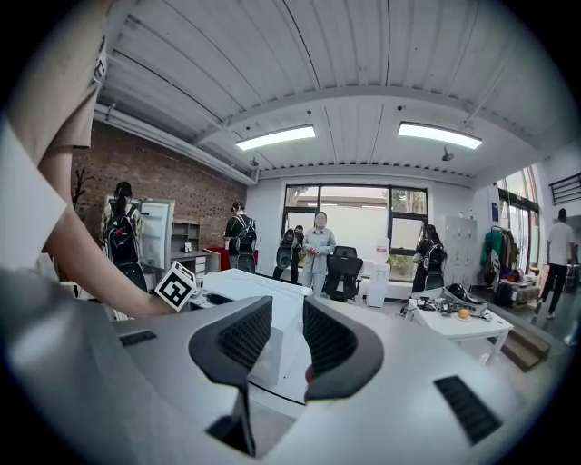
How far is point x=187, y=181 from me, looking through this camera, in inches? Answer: About 88.5 in
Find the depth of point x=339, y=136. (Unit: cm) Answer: About 197.1 cm
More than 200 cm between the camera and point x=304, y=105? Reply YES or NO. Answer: NO
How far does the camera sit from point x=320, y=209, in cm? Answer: About 344.3 cm
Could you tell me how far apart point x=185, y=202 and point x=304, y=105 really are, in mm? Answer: About 2597 mm
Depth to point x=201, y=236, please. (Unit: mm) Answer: About 2686 mm
